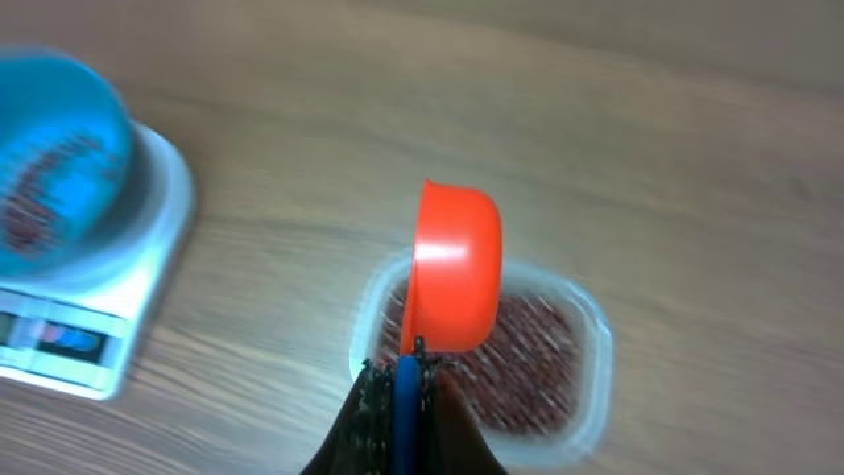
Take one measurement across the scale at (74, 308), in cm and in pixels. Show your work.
Physical size ≈ 21.5 cm
Opposite edges: (38, 384), (147, 128)
Apparent size = √((147 − 38)² + (384 − 128)²) = 278 px
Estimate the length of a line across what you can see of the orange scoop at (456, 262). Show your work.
Physical size ≈ 5.4 cm
Opposite edges: (444, 351), (467, 189)
Apparent size = √((467 − 444)² + (351 − 189)²) = 164 px
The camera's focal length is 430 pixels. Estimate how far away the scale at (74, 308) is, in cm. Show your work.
Depth = focal length × physical size / apparent size = 430 × 21.5 / 278 = 33.3 cm
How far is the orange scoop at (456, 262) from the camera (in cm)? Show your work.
Depth = focal length × physical size / apparent size = 430 × 5.4 / 164 = 14.2 cm
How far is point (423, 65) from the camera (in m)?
0.43
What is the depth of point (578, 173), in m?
0.39
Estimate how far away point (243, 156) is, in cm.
39.8
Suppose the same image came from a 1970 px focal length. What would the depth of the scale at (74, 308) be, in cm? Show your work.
Depth = focal length × physical size / apparent size = 1970 × 21.5 / 278 = 152.4 cm
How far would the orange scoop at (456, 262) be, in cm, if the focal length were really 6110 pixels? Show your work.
Depth = focal length × physical size / apparent size = 6110 × 5.4 / 164 = 201.2 cm
